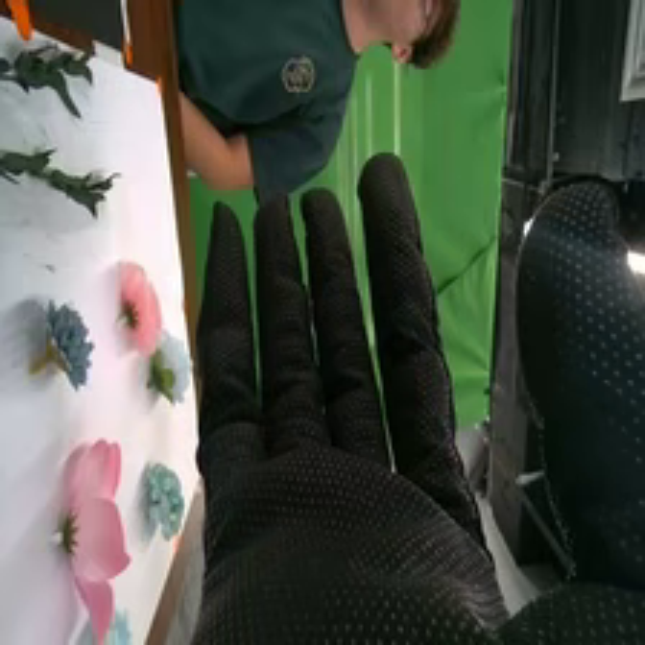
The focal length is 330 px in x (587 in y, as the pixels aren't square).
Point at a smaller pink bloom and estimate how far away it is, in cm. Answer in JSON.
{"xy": [142, 306], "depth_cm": 28.0}
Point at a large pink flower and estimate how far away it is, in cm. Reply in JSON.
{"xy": [96, 531], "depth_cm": 20.4}
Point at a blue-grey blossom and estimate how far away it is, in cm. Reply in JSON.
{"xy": [67, 344], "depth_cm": 19.3}
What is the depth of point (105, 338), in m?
0.259
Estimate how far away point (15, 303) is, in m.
0.185
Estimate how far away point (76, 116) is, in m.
0.237
